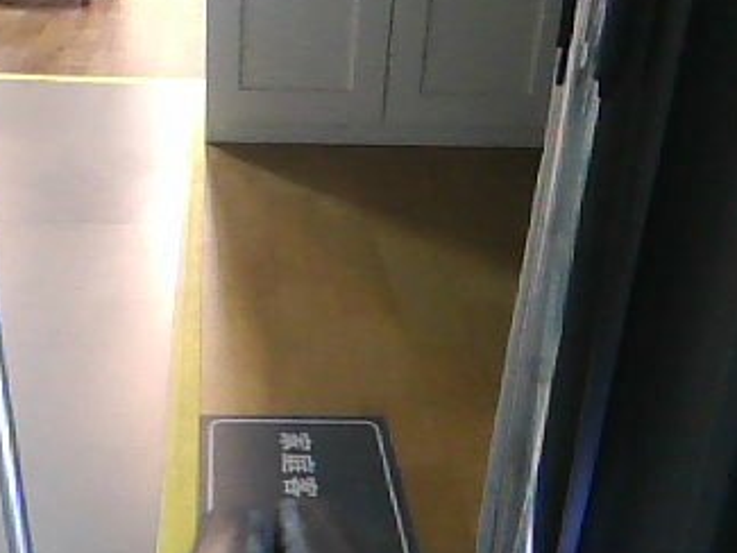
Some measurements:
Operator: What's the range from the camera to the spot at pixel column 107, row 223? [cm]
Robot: Approx. 235.0 cm.
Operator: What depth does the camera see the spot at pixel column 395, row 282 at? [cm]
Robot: Approx. 222.7 cm.
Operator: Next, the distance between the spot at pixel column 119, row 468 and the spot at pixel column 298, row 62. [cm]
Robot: Approx. 150.5 cm.
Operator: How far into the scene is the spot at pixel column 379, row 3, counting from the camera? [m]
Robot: Approx. 2.835 m.
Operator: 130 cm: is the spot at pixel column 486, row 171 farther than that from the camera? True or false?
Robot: True.
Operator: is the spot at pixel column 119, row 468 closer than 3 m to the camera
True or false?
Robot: True.
